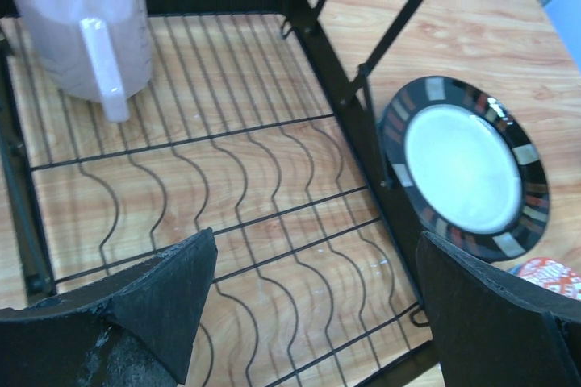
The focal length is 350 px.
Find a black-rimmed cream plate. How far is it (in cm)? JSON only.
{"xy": [459, 147], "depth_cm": 41.0}
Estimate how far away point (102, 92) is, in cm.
24.6
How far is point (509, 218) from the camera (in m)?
0.388
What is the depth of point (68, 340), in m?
0.060
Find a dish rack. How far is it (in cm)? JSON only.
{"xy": [252, 100], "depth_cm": 38.3}
